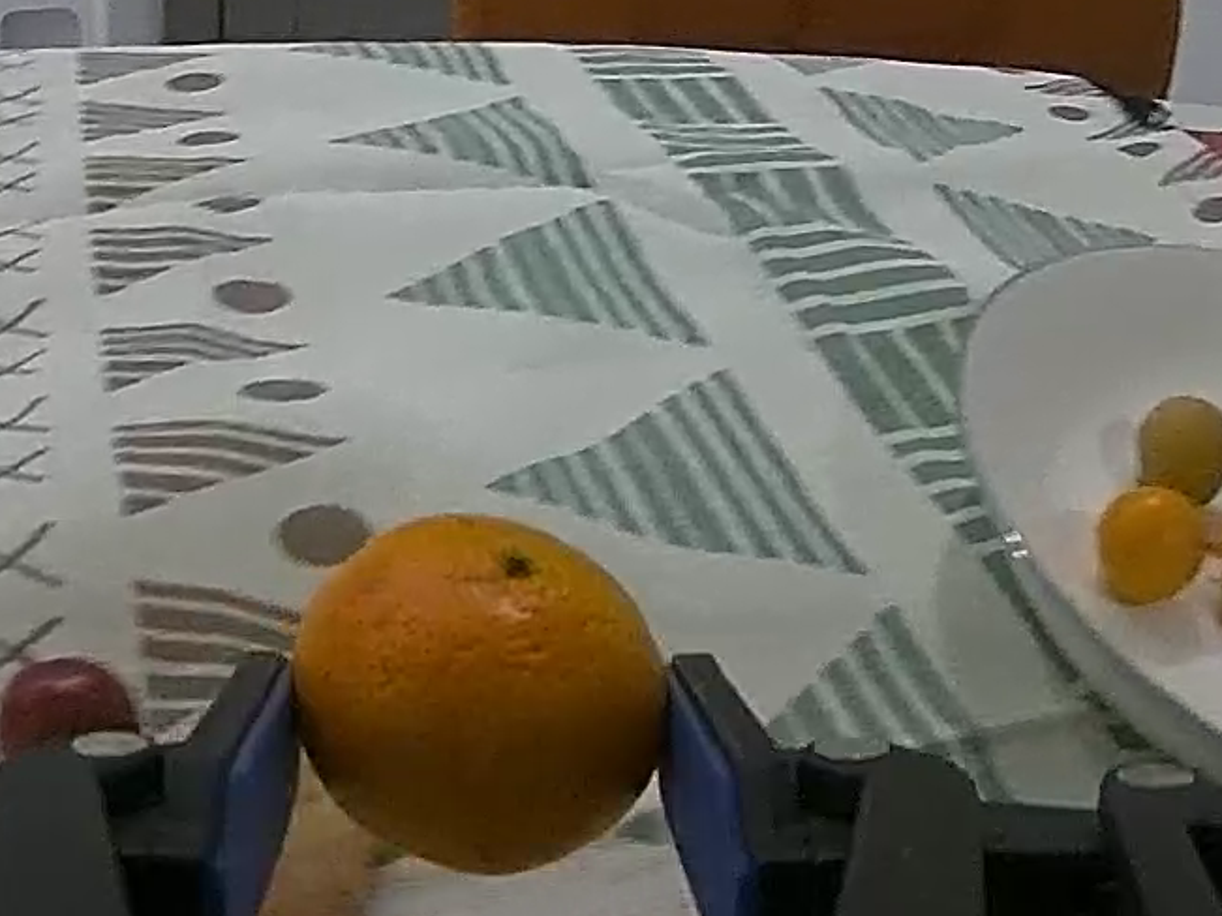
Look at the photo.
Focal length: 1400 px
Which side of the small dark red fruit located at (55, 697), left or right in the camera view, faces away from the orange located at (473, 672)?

Left.

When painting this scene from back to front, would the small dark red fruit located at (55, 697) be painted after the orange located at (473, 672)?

No.

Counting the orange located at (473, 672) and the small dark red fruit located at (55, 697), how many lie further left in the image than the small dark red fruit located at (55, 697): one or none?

None.

